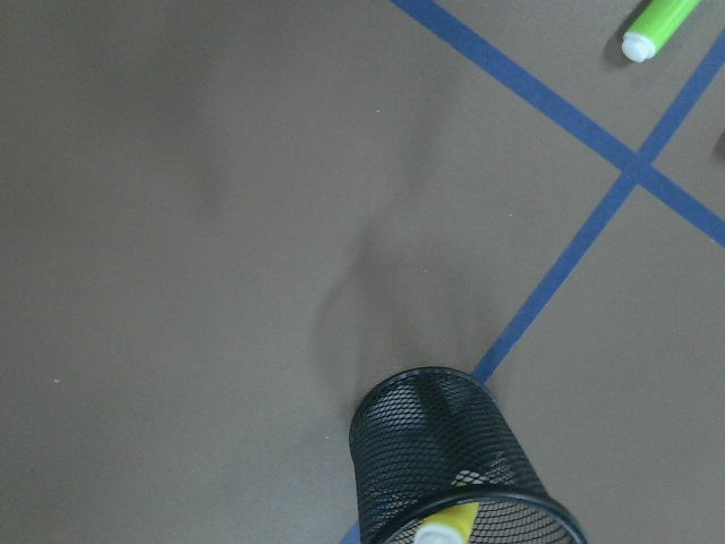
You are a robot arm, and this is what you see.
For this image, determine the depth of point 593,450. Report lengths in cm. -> 30 cm.
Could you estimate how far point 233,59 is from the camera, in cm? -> 22 cm.
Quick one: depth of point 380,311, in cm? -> 26 cm.
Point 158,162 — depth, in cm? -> 23 cm.
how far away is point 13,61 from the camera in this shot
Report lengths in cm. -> 21 cm.
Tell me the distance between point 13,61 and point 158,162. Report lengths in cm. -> 7 cm.
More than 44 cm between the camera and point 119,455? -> No.
